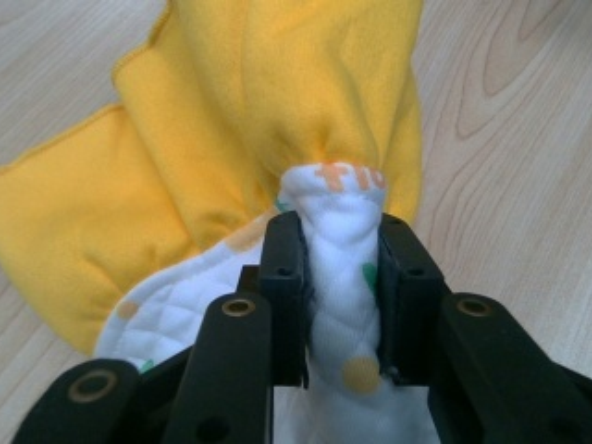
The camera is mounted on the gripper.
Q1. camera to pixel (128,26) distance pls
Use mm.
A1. 201 millimetres

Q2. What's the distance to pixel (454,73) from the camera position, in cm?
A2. 19.6 centimetres

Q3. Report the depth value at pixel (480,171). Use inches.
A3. 7.1 inches

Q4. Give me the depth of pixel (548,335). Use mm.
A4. 161 millimetres

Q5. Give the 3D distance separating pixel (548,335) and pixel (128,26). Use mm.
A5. 239 millimetres

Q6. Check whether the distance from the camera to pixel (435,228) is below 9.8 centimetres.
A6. no

